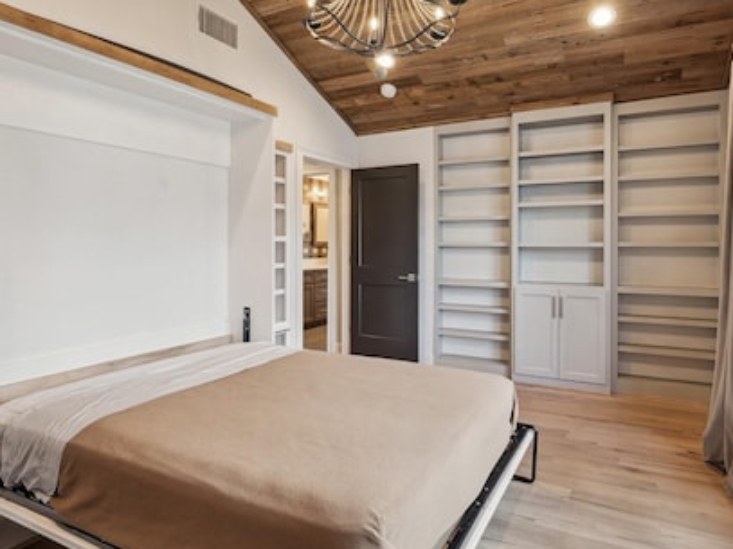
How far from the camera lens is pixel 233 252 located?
369 centimetres

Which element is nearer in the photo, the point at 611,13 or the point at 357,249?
the point at 611,13

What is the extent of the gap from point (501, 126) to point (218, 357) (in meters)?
3.30

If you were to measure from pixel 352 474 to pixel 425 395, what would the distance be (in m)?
0.78

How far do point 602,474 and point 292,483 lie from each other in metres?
2.05

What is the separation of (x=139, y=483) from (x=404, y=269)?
3.49 metres

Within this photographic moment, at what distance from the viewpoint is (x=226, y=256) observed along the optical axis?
370 cm

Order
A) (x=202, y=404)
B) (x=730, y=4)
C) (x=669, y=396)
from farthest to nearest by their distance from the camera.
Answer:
1. (x=669, y=396)
2. (x=730, y=4)
3. (x=202, y=404)

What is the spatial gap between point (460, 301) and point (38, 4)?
3.96 metres

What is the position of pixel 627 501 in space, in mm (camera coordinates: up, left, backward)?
(-1169, -1367, -2395)

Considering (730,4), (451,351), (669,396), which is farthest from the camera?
(451,351)

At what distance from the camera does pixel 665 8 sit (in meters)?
2.90

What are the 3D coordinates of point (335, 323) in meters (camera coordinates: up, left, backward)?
(-0.52, 0.30, -5.39)

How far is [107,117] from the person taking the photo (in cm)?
286

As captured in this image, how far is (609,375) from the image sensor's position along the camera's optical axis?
3.97 meters

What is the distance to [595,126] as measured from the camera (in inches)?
158

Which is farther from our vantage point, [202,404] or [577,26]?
[577,26]

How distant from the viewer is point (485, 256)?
4733mm

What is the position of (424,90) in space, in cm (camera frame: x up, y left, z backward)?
(176, -57, -429)

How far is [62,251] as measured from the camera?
2727mm

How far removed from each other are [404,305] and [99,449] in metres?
3.41

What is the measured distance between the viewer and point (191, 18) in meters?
3.34

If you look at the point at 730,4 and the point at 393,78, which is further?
the point at 393,78
